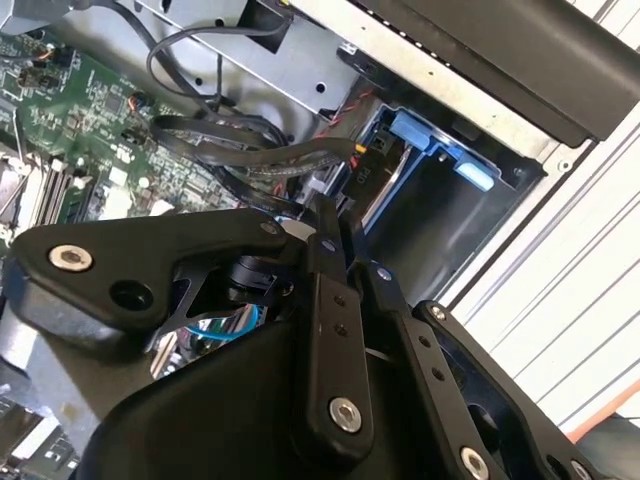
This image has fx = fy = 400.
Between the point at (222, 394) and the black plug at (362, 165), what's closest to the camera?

Looks like the point at (222, 394).

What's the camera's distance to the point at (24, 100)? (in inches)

Looks like 12.3 in.

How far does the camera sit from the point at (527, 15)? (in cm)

Estimated at 13.2 cm.

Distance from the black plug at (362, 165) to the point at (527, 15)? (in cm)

Estimated: 7.7 cm.

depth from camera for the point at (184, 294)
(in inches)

Maybe 3.7 in.

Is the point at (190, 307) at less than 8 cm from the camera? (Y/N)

N

